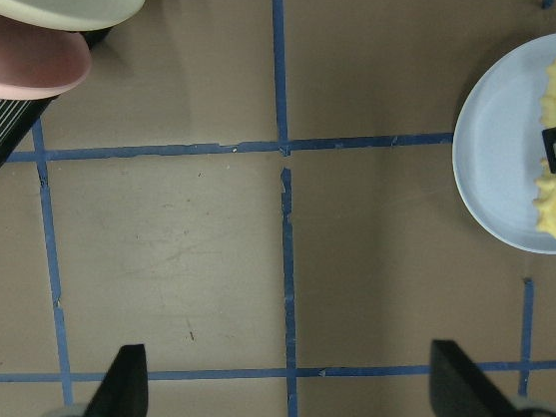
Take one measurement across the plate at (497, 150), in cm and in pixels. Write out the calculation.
Real size ≈ 17.3 cm
Opposite edges: (508, 53), (508, 243)
Size in pixels = 243 − 53 = 190 px
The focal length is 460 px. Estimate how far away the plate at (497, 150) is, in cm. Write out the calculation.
Depth = focal length × real size / size in pixels = 460 × 17.3 / 190 = 41.9 cm
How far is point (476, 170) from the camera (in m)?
0.438
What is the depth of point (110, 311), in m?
0.484
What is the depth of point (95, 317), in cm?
48.6
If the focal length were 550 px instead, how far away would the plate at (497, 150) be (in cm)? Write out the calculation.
Depth = focal length × real size / size in pixels = 550 × 17.3 / 190 = 50.1 cm
